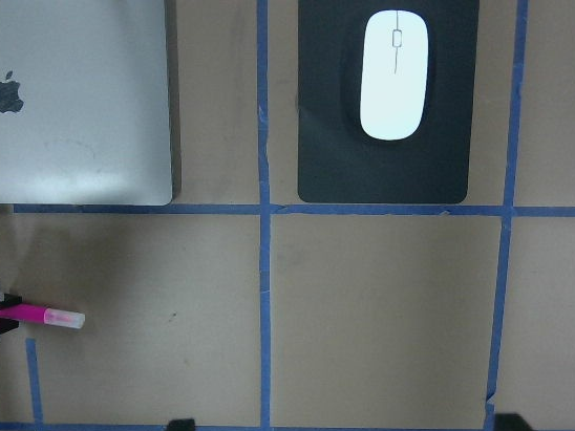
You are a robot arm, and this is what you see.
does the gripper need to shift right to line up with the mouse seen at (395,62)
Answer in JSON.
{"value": true}
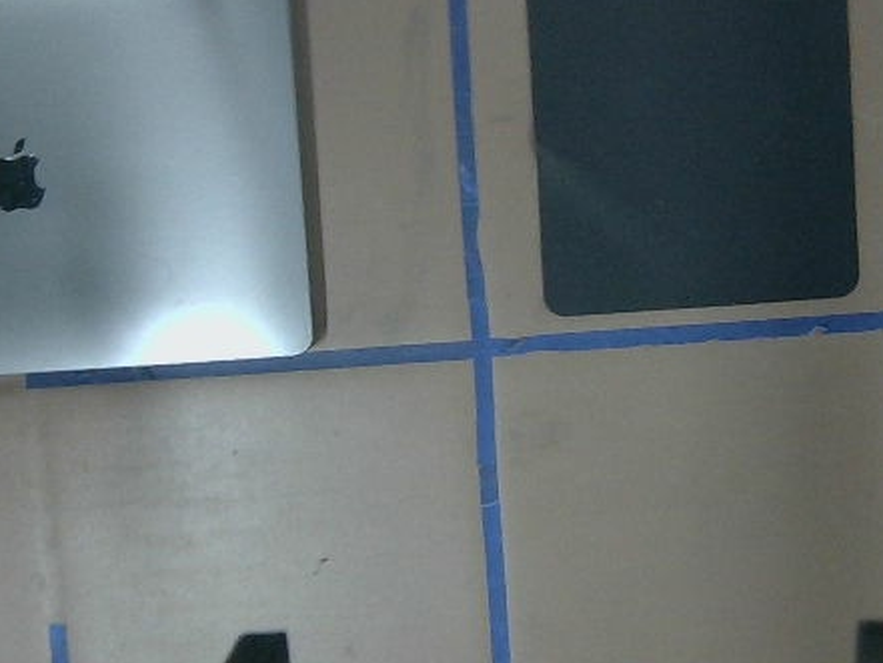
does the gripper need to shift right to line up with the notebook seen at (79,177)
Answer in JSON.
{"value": false}
